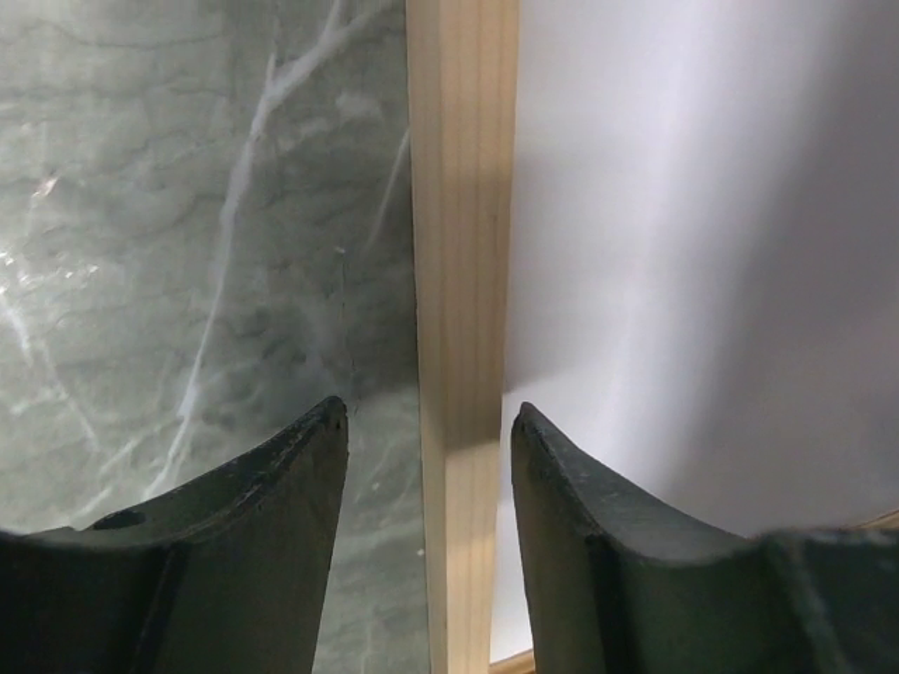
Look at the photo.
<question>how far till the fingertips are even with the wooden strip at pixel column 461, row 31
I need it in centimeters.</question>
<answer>2.5 cm</answer>
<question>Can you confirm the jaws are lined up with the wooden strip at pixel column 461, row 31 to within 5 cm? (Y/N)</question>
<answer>N</answer>
